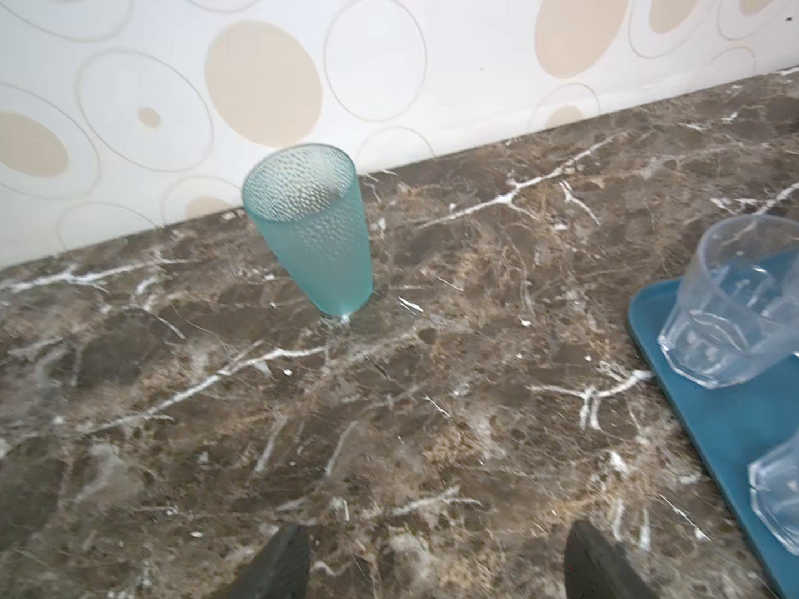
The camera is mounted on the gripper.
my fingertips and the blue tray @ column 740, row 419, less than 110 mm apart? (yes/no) No
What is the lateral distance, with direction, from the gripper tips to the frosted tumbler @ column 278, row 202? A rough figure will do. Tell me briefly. Best guess: 118 mm to the left.
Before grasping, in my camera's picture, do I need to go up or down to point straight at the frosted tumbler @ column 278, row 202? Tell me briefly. In the picture, up.
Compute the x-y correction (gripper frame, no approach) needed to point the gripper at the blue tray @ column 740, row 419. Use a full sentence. The gripper should go 218 mm to the right and 85 mm down.
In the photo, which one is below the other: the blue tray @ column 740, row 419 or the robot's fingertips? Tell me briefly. The robot's fingertips appear below the blue tray @ column 740, row 419 in the photo.
